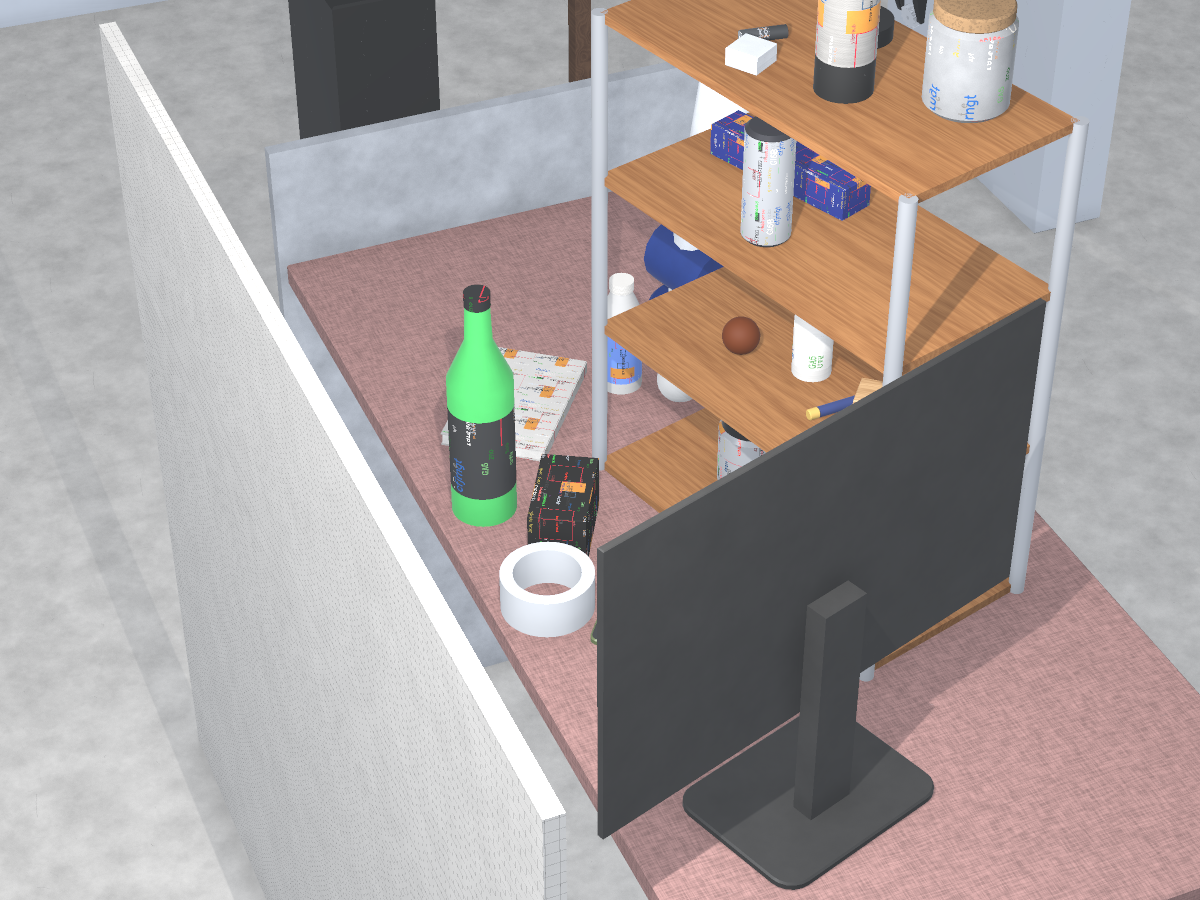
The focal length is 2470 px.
For this photo, is the monitor at (808, 609) or point (1150, 59) closer to the camera?
the monitor at (808, 609)
For this photo, is the jar at (970, 59) or point (514, 557) closer to the camera?
the jar at (970, 59)
For this photo, is point (1013, 244) or the block at (751, 54) closer to the camera?
the block at (751, 54)
For this photo, is point (743, 821) or point (335, 168) closer to the camera?
point (743, 821)
Find the distance between point (665, 684) and the camera. Report lengths in m.
2.22 m
